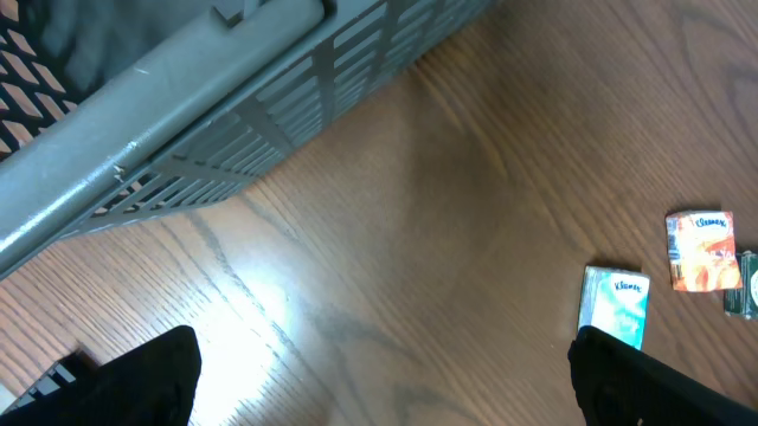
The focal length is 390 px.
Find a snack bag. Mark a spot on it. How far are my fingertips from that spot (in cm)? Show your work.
Where the fingertips would meet: pixel (377, 350), depth ≈ 9.5 cm
Snack bag: pixel (701, 230), depth ≈ 35.4 cm
Ahead = object depth - fingertip depth = 35.4 - 9.5 = 25.9 cm
Right of the fingertips ≈ 29.9 cm
Down from the fingertips ≈ -1.9 cm
Straight-line distance = √(ahead² + right² + down²) = √(25.9² + 29.9² + (-1.9)²) = 39.6 cm
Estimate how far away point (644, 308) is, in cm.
34.7
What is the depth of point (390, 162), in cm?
35.7
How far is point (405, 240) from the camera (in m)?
0.357
